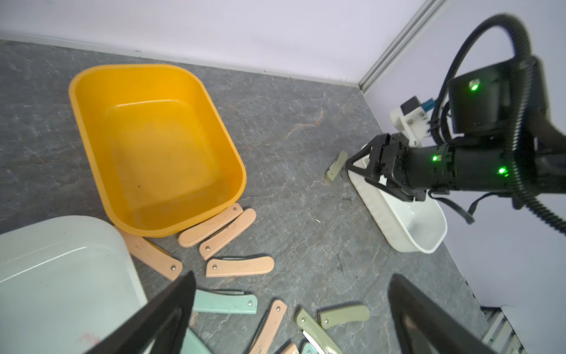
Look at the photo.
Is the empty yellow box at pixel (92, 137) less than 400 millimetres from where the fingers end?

yes

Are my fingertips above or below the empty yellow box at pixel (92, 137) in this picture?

below

